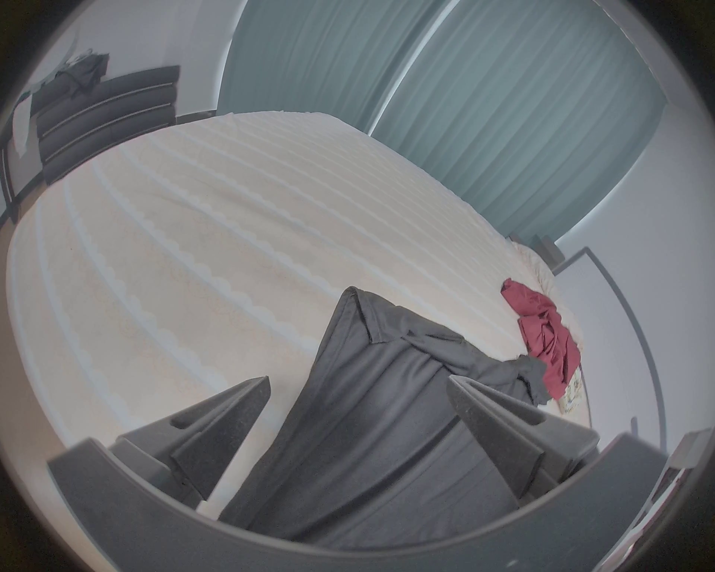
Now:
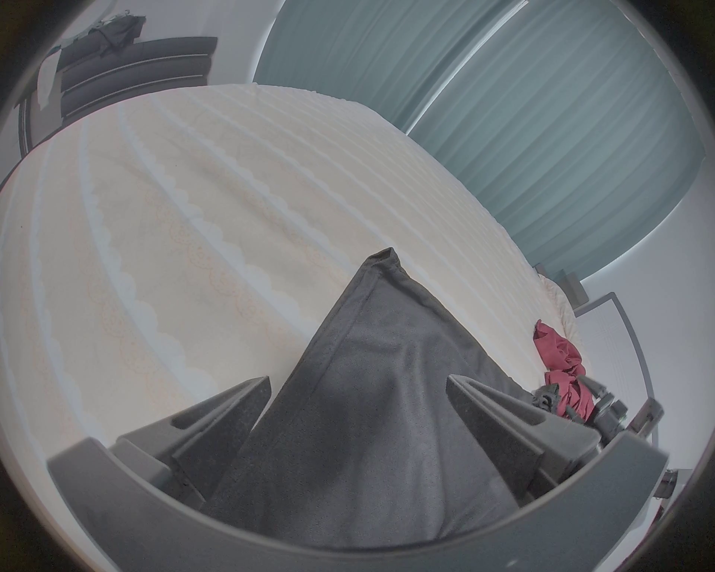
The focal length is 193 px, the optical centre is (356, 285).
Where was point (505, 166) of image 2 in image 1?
[465, 148]
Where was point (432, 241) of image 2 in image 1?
[395, 224]
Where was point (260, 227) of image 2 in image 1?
[277, 230]
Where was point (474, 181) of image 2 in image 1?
[439, 166]
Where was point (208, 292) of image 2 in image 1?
[258, 268]
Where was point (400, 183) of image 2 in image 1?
[365, 184]
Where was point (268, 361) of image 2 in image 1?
[299, 299]
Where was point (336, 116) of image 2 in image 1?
[305, 133]
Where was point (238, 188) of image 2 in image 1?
[255, 207]
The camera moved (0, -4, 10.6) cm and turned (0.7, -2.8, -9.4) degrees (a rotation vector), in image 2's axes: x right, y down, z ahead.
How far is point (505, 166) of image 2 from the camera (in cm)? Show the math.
In image 1: (465, 148)
Lens distortion: too large to triangulate
Depth by eye: about 92.5 cm
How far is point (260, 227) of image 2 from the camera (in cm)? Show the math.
In image 1: (277, 230)
Lens distortion: too large to triangulate
Depth by eye: about 15.6 cm
